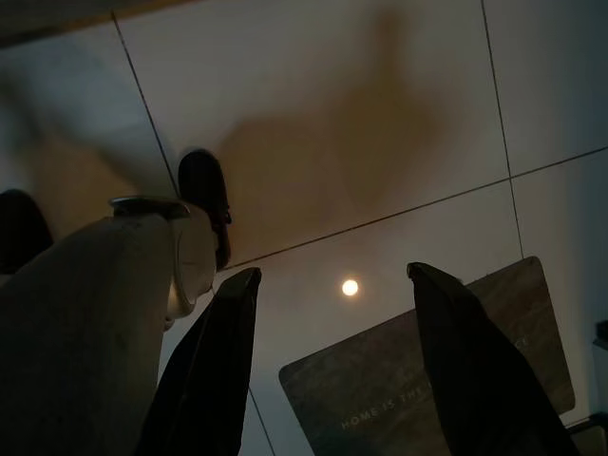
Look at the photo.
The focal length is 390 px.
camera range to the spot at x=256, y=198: 61 centimetres
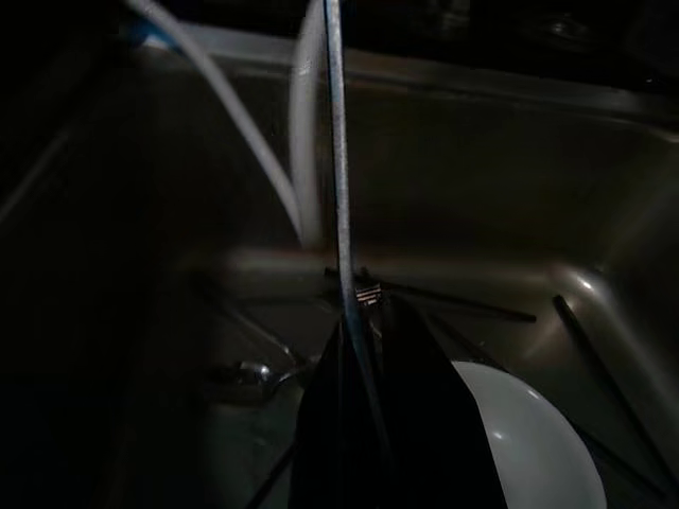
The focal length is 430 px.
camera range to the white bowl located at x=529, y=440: 27 centimetres
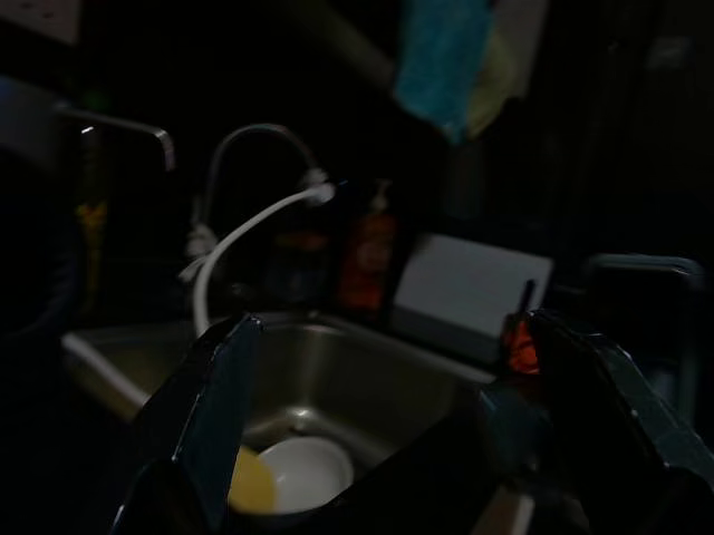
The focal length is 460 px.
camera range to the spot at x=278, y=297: 85 centimetres
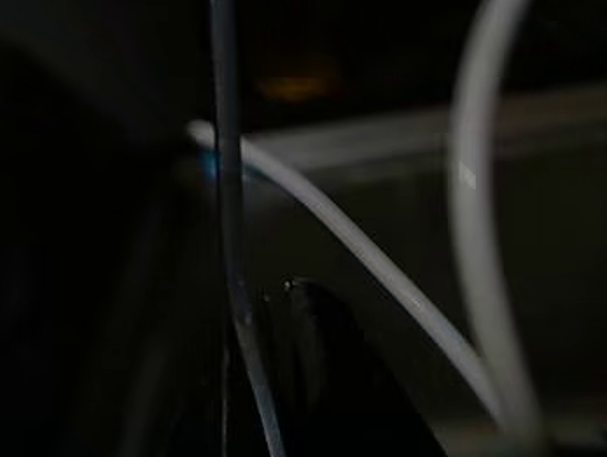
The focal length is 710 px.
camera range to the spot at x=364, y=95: 39 centimetres
